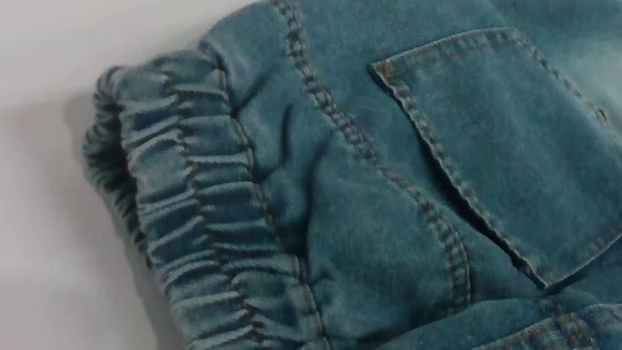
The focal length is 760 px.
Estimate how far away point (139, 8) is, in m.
0.286
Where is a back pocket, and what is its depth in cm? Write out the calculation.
Location: (529, 155)
Opposite edges: (444, 40), (603, 250)
Span in pixels = sqrt((603 - 444)**2 + (250 - 40)**2) = 263 px
Real span ~ 12.0 cm
Depth = focal length * real span / span in pixels = 760 * 12.0 / 263 = 34.7 cm
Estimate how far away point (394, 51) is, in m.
0.333
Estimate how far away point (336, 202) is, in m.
0.257
